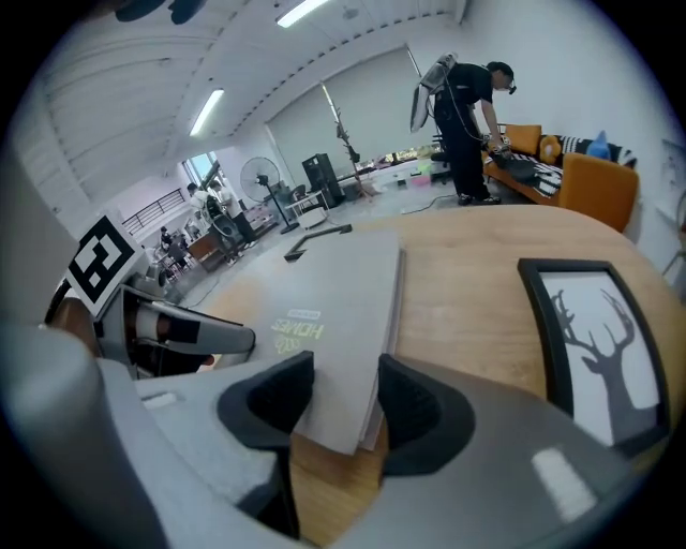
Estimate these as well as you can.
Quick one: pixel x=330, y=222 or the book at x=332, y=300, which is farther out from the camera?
pixel x=330, y=222
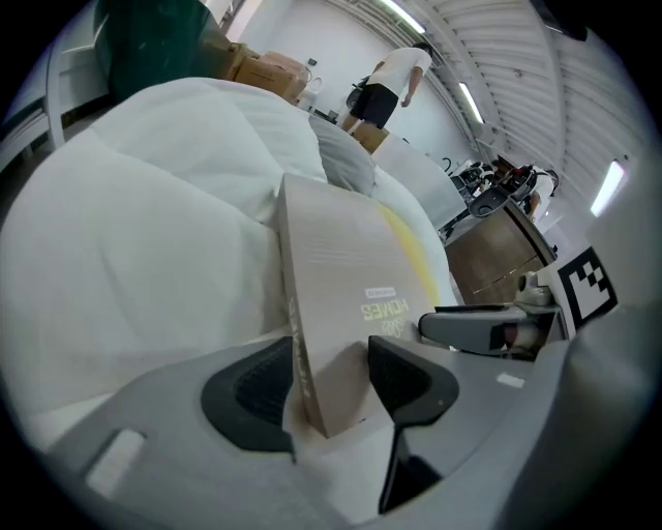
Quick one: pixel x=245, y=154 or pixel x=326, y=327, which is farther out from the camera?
pixel x=245, y=154
